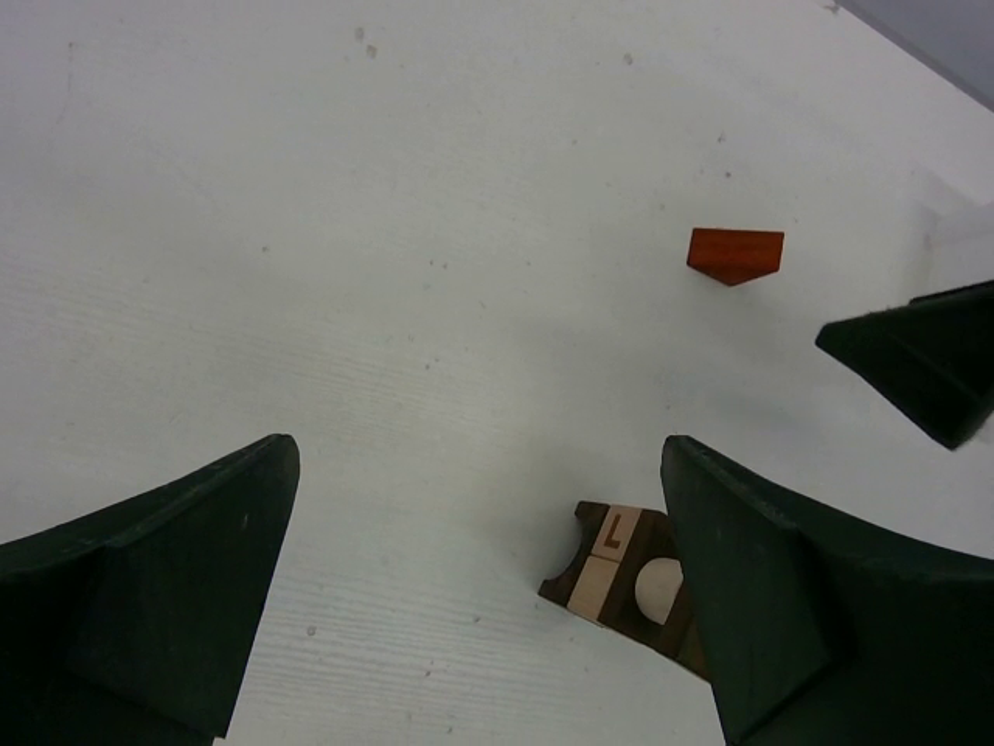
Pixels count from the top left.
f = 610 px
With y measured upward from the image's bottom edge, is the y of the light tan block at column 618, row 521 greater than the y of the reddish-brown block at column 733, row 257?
no
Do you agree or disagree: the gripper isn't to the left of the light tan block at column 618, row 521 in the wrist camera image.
disagree
